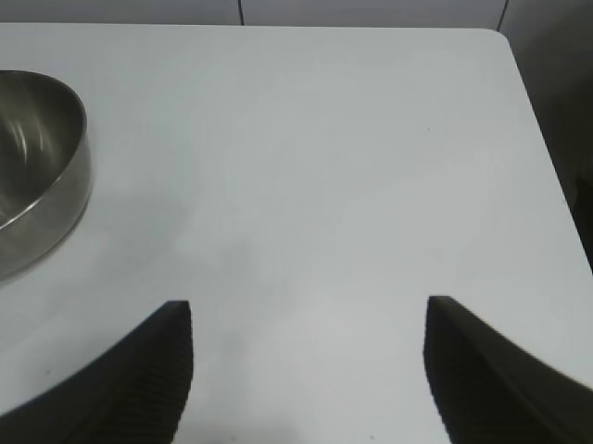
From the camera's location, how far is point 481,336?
0.314 feet

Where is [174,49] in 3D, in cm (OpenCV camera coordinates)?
(-16.1, -21.0, 61.7)

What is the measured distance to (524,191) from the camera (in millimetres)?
457

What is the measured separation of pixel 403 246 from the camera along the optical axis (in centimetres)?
41.0

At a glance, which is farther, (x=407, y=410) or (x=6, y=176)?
(x=6, y=176)

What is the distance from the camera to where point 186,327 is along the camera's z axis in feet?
0.38

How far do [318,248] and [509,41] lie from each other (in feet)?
1.58

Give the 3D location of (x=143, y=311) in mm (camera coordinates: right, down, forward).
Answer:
(-119, 76, 364)

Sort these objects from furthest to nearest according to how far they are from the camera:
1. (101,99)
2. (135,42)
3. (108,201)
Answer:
(135,42)
(101,99)
(108,201)

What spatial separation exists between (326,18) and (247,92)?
203 millimetres

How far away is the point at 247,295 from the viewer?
0.38 meters

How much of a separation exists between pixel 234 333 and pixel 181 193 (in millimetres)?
156

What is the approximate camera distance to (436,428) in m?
0.31

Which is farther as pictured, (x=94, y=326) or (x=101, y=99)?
(x=101, y=99)

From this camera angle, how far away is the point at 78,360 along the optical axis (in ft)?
1.11

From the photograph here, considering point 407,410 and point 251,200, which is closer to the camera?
point 407,410

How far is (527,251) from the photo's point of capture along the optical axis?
16.11 inches

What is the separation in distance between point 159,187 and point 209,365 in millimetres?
189

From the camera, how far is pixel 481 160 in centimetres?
48.5

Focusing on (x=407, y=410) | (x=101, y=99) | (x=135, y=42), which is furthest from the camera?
(x=135, y=42)

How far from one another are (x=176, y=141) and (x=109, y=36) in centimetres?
24.3

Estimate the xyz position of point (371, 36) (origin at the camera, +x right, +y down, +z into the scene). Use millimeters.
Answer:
(97, -239, 650)

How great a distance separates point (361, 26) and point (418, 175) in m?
0.31
